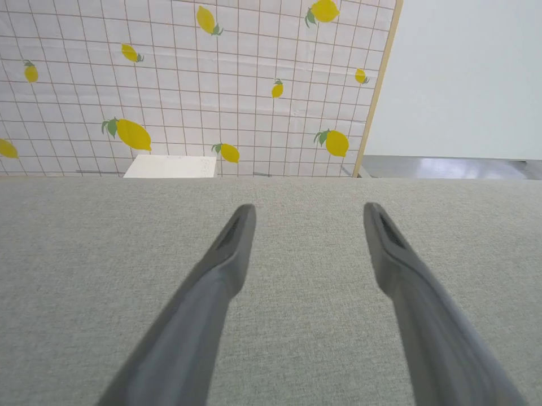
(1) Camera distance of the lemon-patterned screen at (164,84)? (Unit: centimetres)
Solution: Around 73.7 cm.
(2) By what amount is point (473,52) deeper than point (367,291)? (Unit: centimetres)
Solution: Around 68.7 cm.
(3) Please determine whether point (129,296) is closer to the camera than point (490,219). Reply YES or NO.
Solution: YES.
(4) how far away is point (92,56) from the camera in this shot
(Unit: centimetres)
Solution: Around 68.3 cm.
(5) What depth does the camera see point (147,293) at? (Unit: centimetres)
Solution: Around 21.2 cm.
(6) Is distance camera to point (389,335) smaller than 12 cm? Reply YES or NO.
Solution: NO.
